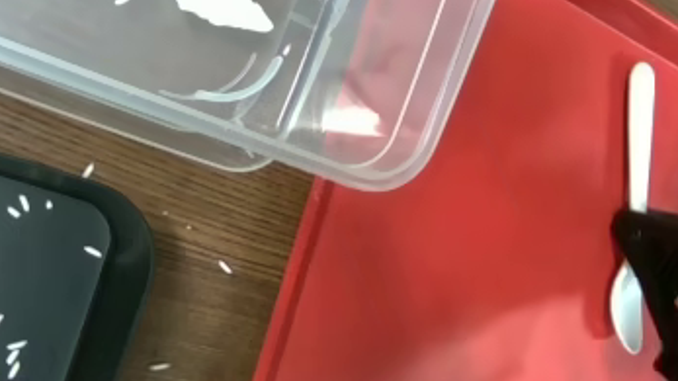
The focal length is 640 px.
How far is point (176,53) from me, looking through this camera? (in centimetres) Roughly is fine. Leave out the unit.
24
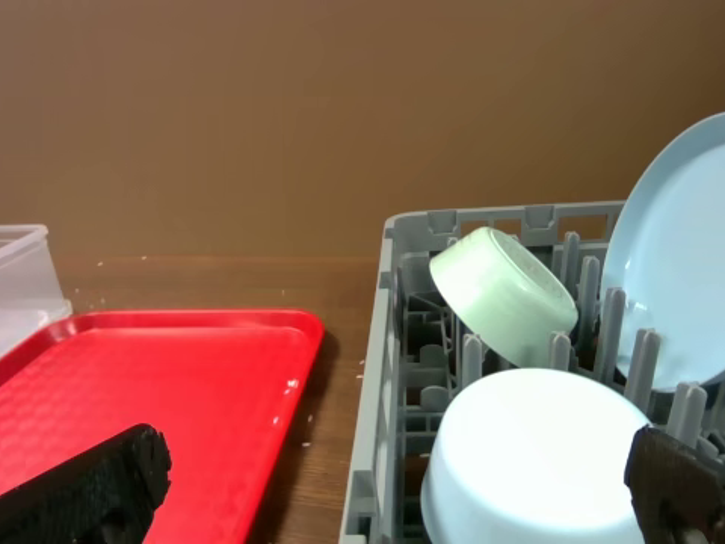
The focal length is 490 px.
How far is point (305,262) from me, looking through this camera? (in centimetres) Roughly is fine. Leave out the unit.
65
